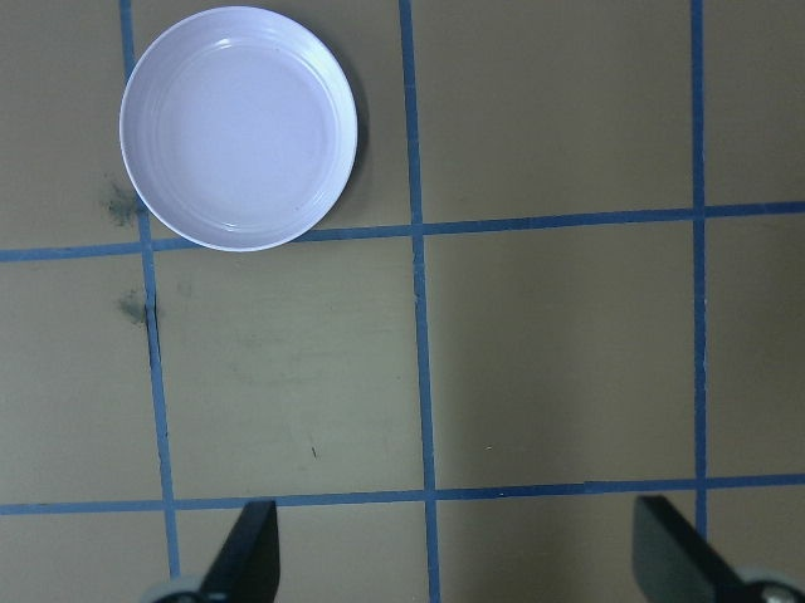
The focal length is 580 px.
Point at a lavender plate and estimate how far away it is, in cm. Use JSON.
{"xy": [239, 126], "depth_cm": 50.3}
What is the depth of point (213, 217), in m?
0.507
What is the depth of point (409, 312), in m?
0.514
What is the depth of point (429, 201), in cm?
50.6
